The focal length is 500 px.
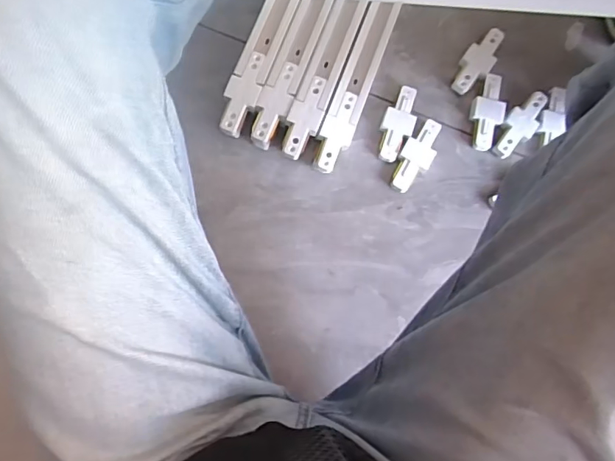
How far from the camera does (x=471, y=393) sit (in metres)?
0.314

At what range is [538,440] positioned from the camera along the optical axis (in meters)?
0.291

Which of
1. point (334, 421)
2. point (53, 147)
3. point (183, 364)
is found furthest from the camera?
point (334, 421)

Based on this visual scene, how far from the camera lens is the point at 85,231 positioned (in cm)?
24.5

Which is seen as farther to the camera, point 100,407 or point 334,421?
point 334,421

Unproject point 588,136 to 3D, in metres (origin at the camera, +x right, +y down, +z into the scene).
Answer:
(0.160, -0.054, 0.292)

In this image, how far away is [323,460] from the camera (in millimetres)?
295

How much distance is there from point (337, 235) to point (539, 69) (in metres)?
0.316

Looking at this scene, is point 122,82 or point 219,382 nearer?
point 122,82

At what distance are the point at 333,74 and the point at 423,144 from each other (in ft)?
0.422

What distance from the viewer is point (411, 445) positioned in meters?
0.340

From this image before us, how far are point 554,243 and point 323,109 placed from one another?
1.016 ft

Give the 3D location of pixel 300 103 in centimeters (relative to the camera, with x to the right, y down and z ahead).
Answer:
(-0.7, -13.2, 52.5)

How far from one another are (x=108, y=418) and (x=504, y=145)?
49.9 centimetres

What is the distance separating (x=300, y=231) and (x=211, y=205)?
0.103m

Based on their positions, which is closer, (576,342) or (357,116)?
(576,342)

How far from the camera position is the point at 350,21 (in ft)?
1.804

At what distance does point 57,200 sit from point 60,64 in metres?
0.062

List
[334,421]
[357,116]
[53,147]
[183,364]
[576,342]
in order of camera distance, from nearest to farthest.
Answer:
[53,147] < [576,342] < [183,364] < [334,421] < [357,116]

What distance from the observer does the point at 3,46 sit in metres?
0.203

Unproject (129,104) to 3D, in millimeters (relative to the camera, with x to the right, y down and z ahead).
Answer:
(-89, -63, 248)

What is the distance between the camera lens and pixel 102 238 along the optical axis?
253mm

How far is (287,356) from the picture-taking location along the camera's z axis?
53.5 centimetres
